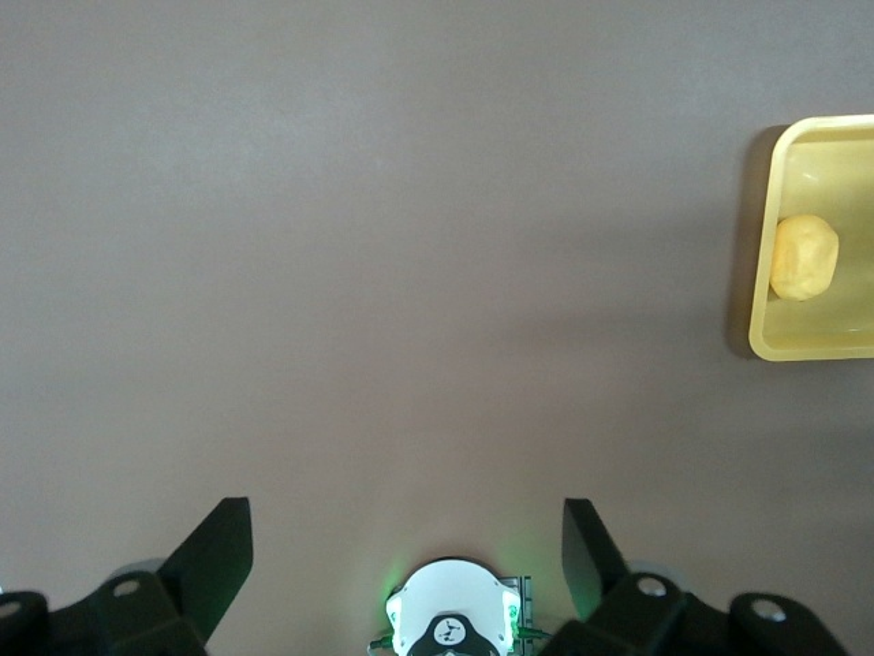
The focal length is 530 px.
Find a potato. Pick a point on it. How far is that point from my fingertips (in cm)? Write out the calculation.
Where the fingertips would meet: pixel (407, 533), depth ≈ 16.4 cm
Potato: pixel (805, 254), depth ≈ 55.0 cm
Forward = object depth - fingertip depth = 55.0 - 16.4 = 38.6 cm
Right of the fingertips ≈ 39.2 cm
Down from the fingertips ≈ -14.5 cm
Straight-line distance = sqrt(forward^2 + right^2 + down^2) = sqrt(38.6^2 + 39.2^2 + (-14.5)^2) = 56.9 cm
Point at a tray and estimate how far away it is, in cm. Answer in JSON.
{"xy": [765, 335], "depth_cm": 61.4}
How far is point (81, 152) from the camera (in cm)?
58.1
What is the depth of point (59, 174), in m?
0.589
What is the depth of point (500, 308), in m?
0.617
